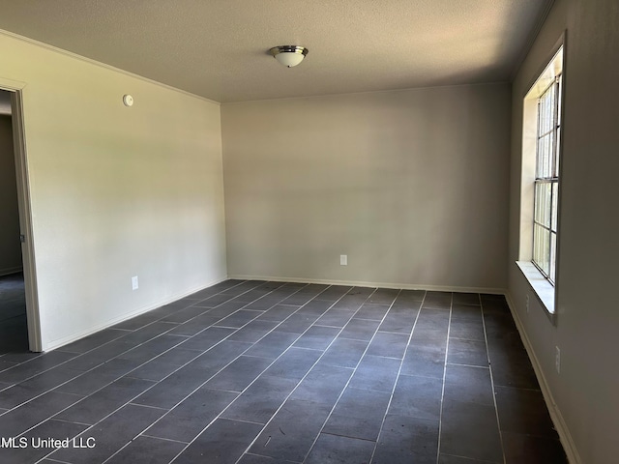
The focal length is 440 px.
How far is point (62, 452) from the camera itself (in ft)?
6.81

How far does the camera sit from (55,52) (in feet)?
11.2

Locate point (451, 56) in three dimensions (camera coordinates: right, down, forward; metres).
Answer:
(1.21, -1.49, 3.75)

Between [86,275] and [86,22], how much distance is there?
1.98 meters

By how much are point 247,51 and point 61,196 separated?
186 centimetres

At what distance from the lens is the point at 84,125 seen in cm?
369

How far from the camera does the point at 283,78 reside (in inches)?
176

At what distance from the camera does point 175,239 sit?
489 cm

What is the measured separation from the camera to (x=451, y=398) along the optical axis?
2533mm

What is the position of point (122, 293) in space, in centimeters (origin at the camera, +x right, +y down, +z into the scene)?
(-176, 58, 414)

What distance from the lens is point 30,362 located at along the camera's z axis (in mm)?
3143

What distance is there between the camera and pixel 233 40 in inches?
127

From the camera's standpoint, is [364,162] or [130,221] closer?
[130,221]

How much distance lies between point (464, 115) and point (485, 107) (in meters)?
0.22

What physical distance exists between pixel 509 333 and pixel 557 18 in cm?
234

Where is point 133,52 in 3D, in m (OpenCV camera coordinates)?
(-1.40, -1.43, 3.51)

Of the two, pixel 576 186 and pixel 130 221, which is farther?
pixel 130 221

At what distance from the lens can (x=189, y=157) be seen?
5.12 meters

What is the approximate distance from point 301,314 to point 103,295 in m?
1.79

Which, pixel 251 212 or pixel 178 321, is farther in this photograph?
pixel 251 212

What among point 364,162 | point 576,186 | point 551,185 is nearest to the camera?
point 576,186

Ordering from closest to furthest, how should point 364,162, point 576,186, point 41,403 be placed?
point 576,186, point 41,403, point 364,162

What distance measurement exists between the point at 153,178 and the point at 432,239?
10.3 feet
